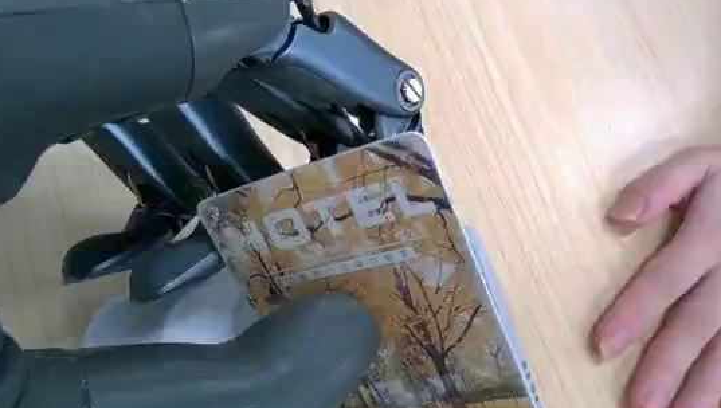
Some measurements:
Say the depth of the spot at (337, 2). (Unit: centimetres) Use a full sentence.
Seen from the camera, the spot at (337, 2) lies at a depth of 21.9 cm.

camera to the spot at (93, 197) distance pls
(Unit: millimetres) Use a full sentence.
From the lens, the spot at (93, 197) is about 170 mm away.

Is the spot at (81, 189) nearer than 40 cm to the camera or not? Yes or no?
yes

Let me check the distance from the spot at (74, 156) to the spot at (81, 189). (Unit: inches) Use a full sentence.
The distance separating the spot at (74, 156) and the spot at (81, 189) is roughly 0.4 in.

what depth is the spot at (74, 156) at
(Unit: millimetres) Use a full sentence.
The estimated depth of the spot at (74, 156) from the camera is 174 mm.

